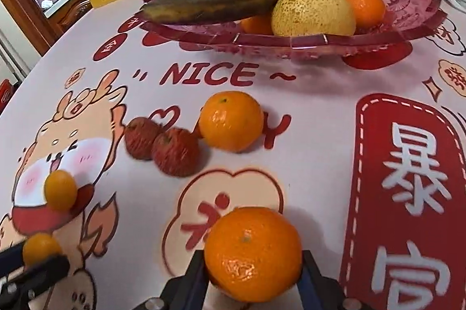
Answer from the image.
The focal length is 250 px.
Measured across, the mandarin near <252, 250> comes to 4 centimetres.
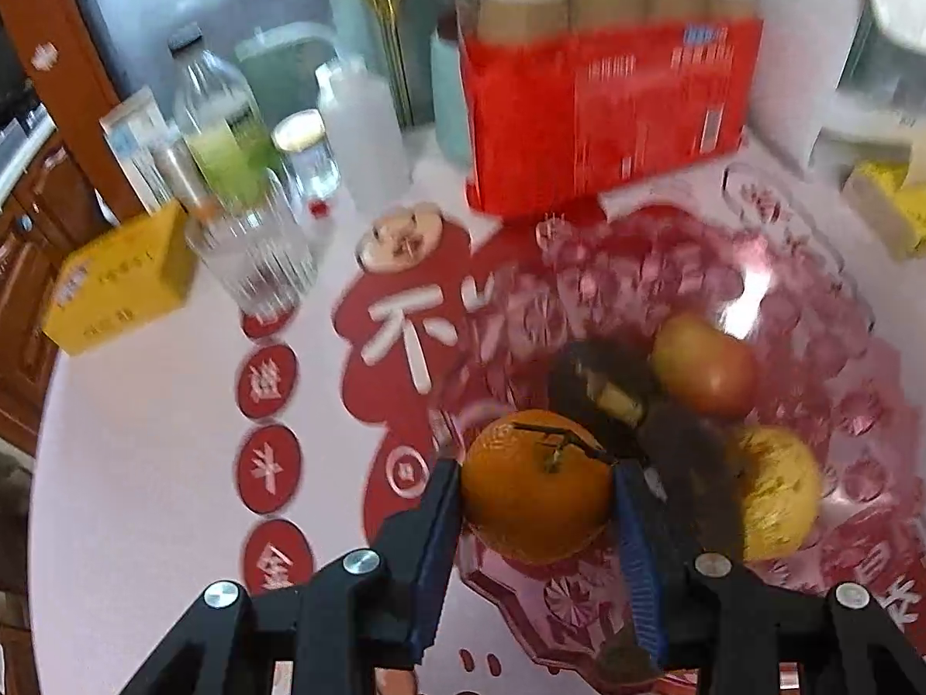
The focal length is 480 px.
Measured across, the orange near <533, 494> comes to 4 centimetres.
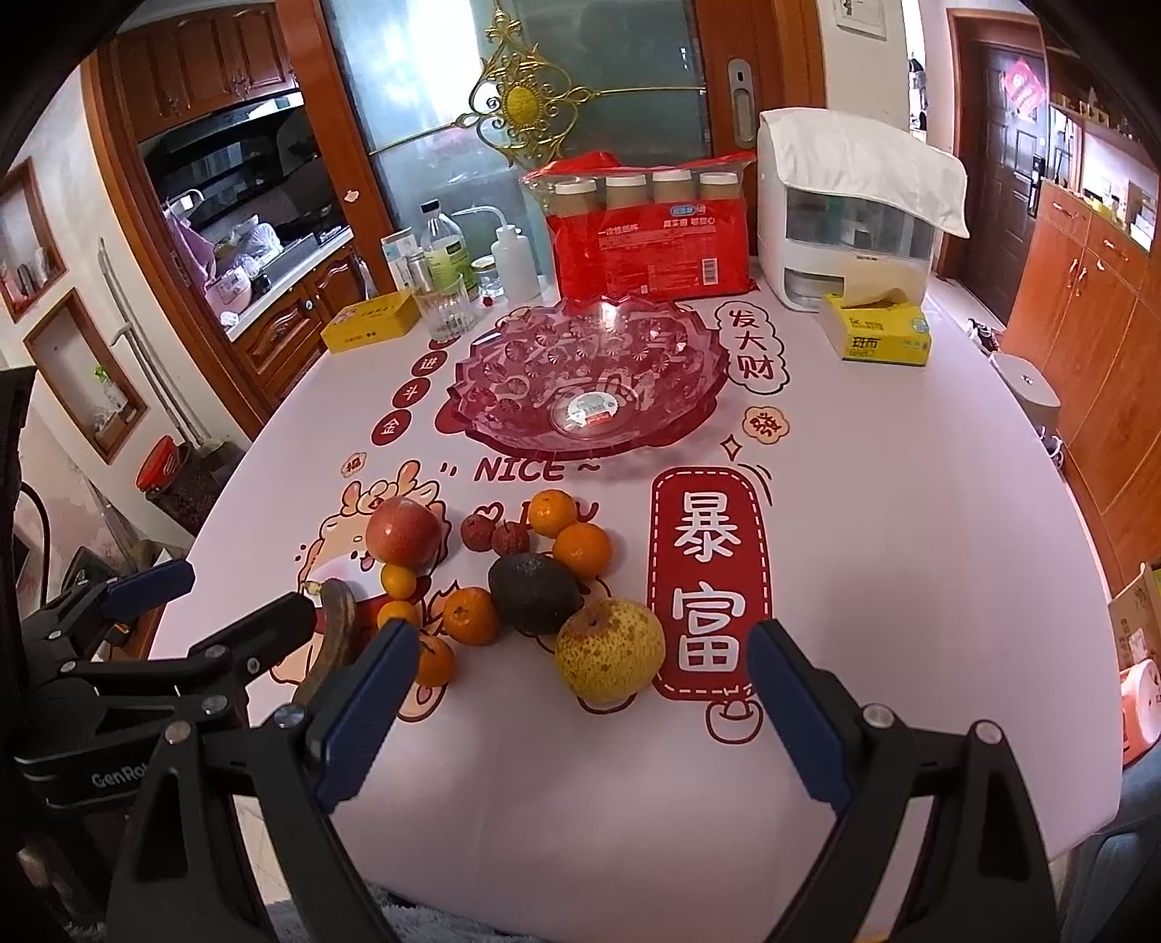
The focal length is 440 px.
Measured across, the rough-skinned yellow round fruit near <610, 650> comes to 7 centimetres.
